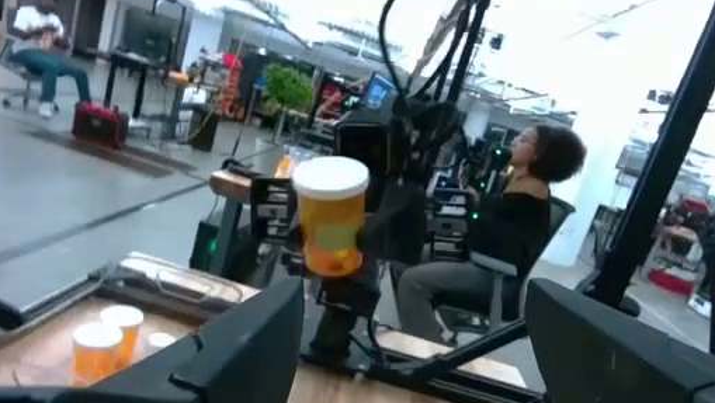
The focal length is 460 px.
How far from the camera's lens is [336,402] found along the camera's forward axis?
606 mm

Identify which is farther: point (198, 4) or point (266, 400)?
point (198, 4)

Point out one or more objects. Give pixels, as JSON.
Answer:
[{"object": "held bottle", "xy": [330, 218]}]

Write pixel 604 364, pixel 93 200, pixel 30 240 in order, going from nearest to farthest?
pixel 604 364, pixel 30 240, pixel 93 200

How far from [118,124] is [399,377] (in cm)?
516.3

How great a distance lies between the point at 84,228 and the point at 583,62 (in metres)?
4.787

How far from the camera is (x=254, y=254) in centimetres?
252.8

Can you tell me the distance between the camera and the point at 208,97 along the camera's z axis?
17.253ft

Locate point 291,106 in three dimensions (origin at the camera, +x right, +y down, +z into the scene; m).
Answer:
(-0.287, -0.417, 2.034)

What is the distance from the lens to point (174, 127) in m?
5.406

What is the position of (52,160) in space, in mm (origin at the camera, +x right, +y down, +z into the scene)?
(-2754, -364, 4252)

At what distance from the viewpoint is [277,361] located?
0.274 feet

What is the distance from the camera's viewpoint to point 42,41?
4.901m

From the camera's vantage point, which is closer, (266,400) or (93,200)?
(266,400)

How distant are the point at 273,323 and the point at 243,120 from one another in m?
5.445

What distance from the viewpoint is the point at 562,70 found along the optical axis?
475.5cm

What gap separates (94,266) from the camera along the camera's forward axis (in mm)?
2634

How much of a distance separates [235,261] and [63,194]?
2186mm
